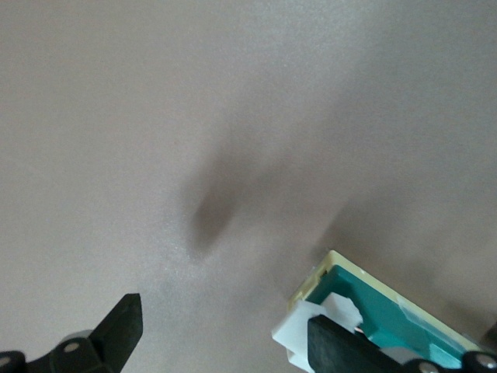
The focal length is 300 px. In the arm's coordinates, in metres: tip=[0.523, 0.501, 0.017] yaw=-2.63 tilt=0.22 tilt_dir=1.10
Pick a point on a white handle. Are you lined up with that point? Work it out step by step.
White handle: pixel (295, 329)
Spot straight below the gripper: (237, 280)
Offset right in the image: about 0.035 m
Offset up in the image: about -0.005 m
Image right, in the arm's axes = (cos(yaw), sin(yaw)) = (cos(-2.63), sin(-2.63)) = (-0.872, -0.490)
Image up, in the arm's axes = (-sin(yaw), cos(yaw)) = (0.490, -0.872)
Move = offset right * image right + offset up * image up = 0.035 * (-0.872, -0.490) + (-0.005) * (0.490, -0.872) = (-0.033, -0.013) m
Goal = tip + move = (0.523, 0.501) + (-0.033, -0.013) = (0.490, 0.488) m
Distance to move = sqrt((-0.033)^2 + (-0.013)^2) = 0.035 m
Lined up (within 0.02 m)? 0.035 >= 0.02, so no
